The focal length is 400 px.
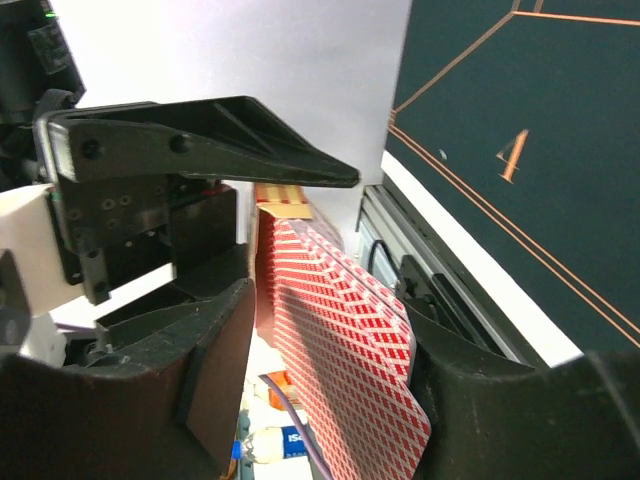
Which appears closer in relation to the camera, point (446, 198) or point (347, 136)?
point (446, 198)

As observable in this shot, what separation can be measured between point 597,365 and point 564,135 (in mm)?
292

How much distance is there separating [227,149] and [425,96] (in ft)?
1.191

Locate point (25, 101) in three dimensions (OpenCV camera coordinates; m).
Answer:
(-0.149, -0.070, 0.199)

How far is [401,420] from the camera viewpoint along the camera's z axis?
0.287 feet

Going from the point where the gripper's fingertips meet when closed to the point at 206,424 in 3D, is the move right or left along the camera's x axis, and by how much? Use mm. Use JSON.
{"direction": "left", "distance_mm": 21}

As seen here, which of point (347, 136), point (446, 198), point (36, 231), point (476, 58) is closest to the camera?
point (36, 231)

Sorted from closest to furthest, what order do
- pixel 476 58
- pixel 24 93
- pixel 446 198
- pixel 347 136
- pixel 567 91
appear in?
pixel 24 93 → pixel 567 91 → pixel 476 58 → pixel 446 198 → pixel 347 136

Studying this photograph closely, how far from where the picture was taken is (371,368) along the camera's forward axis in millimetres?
96

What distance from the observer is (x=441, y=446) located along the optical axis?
0.217 feet

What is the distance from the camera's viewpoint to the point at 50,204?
164mm

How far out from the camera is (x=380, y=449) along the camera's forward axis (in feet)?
0.309

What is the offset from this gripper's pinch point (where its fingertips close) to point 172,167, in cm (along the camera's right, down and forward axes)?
(-5.8, -4.8, 1.4)

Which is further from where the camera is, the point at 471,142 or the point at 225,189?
the point at 471,142

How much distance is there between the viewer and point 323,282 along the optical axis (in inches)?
4.70

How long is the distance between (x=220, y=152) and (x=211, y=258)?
8.4cm

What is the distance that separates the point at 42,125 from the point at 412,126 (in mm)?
432

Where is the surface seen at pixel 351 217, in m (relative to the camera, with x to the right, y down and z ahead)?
(0.060, -0.038, 0.707)

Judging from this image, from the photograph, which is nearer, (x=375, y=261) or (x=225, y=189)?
(x=225, y=189)

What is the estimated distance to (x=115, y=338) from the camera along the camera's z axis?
0.185 metres

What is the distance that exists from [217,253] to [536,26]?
287 millimetres

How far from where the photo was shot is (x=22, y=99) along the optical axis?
0.197 metres

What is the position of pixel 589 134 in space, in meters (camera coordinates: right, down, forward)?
(0.176, -0.067, 0.252)

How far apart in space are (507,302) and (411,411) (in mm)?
293

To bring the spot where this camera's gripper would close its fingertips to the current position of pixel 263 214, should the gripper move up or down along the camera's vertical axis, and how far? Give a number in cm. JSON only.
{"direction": "up", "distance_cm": 2.8}

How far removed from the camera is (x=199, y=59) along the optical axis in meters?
0.531

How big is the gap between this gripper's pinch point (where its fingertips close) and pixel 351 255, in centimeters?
59.5
